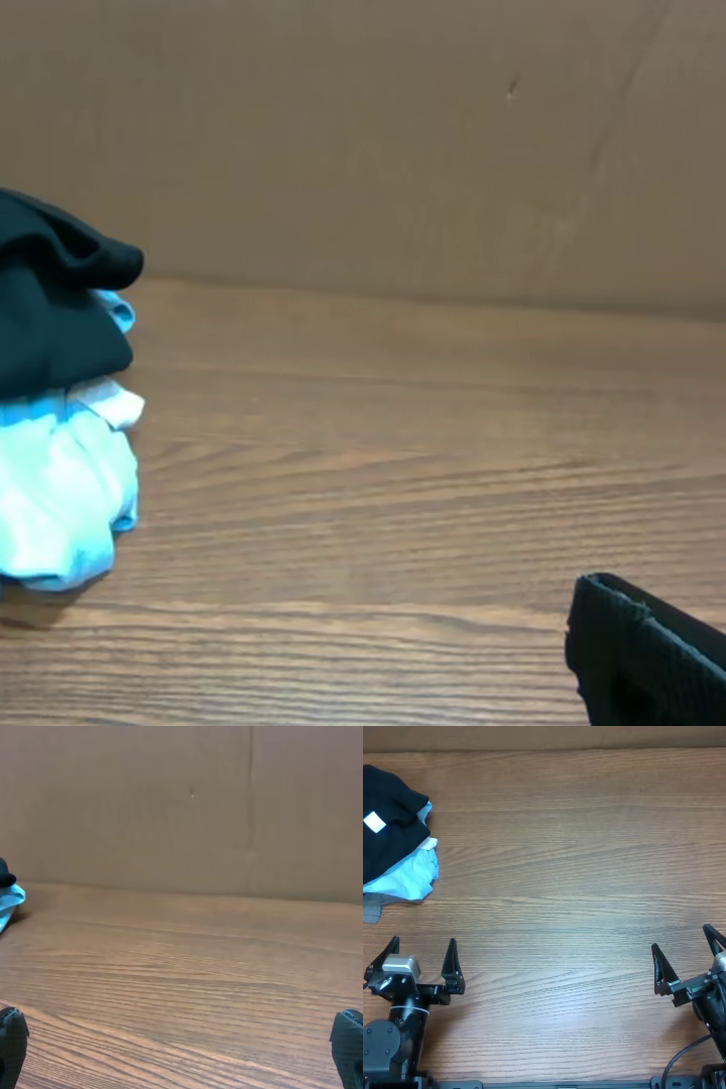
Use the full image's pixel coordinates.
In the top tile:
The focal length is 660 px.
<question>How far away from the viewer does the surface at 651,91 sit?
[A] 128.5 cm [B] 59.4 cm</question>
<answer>B</answer>
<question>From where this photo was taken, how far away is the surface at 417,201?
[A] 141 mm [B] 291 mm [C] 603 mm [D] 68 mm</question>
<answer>C</answer>
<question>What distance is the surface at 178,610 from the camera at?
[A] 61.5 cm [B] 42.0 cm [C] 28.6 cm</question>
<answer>C</answer>
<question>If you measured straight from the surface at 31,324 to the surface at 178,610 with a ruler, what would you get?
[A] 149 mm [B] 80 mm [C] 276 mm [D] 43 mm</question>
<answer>A</answer>
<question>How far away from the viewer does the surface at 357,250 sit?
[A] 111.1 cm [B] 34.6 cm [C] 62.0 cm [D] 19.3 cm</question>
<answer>C</answer>
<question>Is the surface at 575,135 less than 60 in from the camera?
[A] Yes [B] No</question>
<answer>A</answer>
